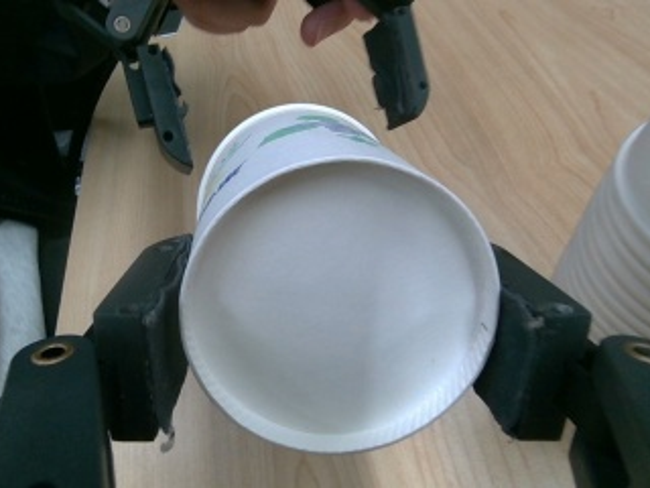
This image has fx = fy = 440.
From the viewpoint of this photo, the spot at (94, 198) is three hundred millimetres away.
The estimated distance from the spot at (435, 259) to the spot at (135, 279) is fifty-three millimetres.
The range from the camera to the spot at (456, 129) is two hundred ninety millimetres.
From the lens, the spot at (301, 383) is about seventy-nine millimetres away.
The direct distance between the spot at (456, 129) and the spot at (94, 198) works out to two hundred fifty-one millimetres.
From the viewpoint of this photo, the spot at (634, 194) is one hundred twenty millimetres away.
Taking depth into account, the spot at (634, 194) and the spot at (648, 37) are two hundred seventy-four millimetres apart.
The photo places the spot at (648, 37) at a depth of three hundred nineteen millimetres.
